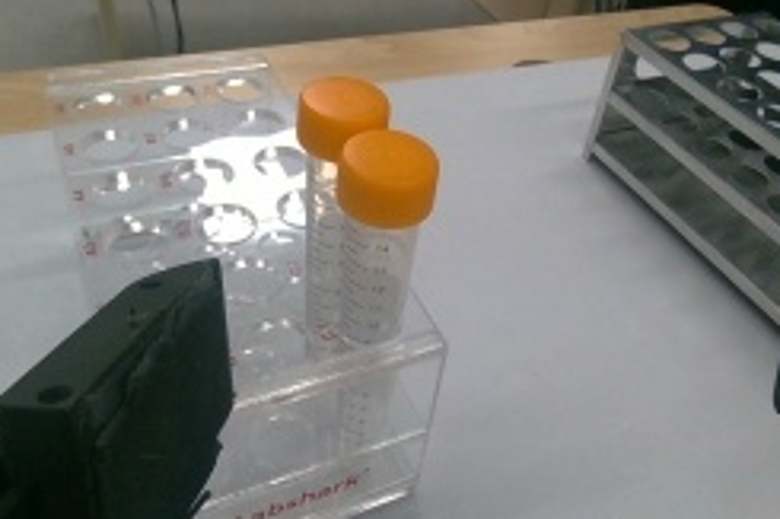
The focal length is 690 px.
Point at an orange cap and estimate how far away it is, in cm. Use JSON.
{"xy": [342, 103], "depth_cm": 15.4}
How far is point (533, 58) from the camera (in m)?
0.504
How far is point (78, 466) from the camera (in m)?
0.063
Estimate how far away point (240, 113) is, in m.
0.239
